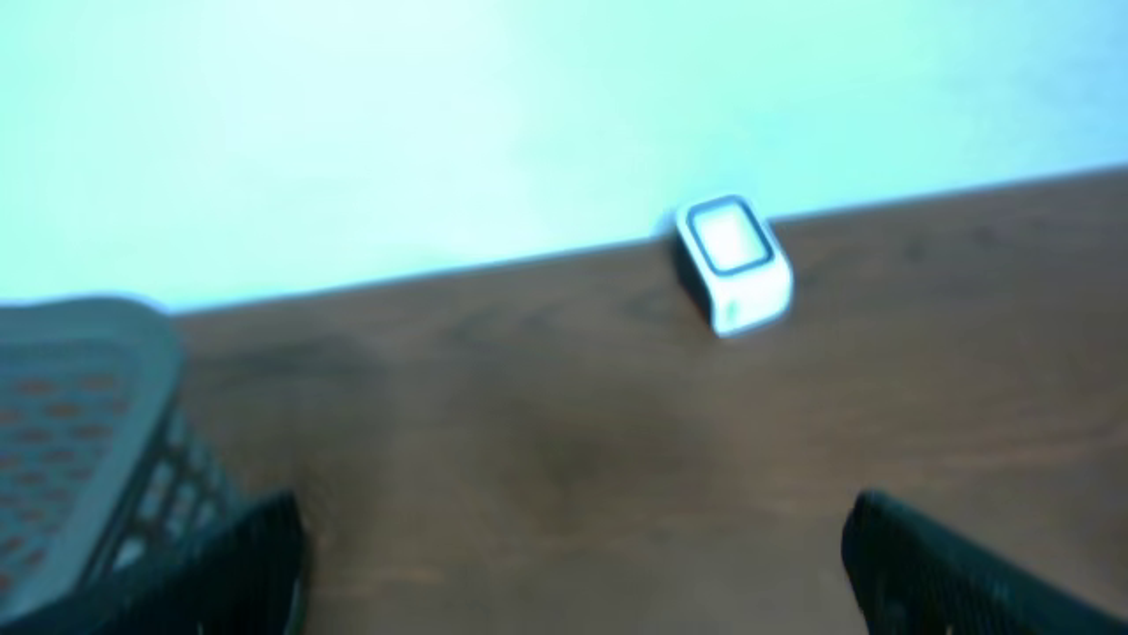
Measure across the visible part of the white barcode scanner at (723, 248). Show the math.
Actual size ~ 14.0 cm
Endpoints: (701, 204), (761, 323)
Size in the image = sqrt((761 - 701)**2 + (323 - 204)**2) = 133 px
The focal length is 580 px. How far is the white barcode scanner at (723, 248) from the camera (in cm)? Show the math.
Distance from the camera = focal length * actual size / size in the image = 580 * 14.0 / 133 = 61.1 cm
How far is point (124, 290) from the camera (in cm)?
64.8
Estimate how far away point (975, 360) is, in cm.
56.2
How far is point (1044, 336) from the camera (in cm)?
57.6
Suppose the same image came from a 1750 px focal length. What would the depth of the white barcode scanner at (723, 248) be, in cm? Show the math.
Distance from the camera = focal length * actual size / size in the image = 1750 * 14.0 / 133 = 184.2 cm
